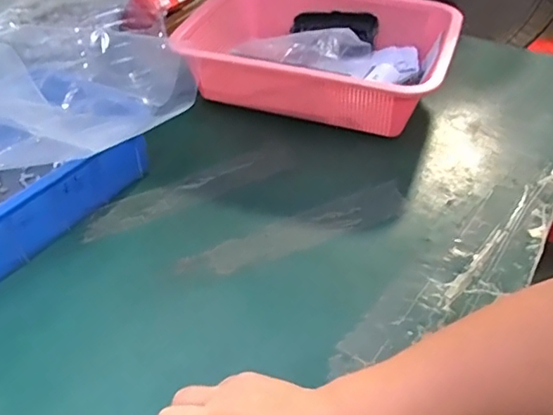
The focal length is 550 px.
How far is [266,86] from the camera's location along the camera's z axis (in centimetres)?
58.7

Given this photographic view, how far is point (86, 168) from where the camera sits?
0.482 metres

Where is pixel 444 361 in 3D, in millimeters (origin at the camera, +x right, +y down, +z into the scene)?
(99, 91, 332)

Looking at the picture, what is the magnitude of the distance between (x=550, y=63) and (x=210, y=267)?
1.772ft

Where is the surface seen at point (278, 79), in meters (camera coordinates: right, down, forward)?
(0.002, -0.133, 0.573)

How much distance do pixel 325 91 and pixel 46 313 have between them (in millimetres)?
336

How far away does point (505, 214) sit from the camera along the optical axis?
52.6 centimetres

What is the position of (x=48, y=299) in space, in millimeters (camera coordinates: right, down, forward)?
(-185, 75, 439)

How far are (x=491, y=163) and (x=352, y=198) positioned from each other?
163mm

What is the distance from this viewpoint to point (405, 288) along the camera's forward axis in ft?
1.509

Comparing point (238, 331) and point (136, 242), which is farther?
point (136, 242)

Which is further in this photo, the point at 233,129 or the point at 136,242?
the point at 233,129

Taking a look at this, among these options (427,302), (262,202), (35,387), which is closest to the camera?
(35,387)

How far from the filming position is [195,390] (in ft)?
1.124

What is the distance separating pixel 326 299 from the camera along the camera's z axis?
17.50 inches

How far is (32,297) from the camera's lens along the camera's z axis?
0.441 m

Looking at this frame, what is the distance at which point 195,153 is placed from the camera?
1.912 feet

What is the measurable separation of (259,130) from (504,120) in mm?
289

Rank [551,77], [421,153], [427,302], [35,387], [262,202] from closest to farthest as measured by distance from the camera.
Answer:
[35,387]
[427,302]
[262,202]
[421,153]
[551,77]

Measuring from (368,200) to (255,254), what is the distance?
0.419ft

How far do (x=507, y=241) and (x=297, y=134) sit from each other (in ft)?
0.780

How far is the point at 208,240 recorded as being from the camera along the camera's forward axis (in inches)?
19.50

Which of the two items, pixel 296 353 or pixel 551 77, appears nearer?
pixel 296 353
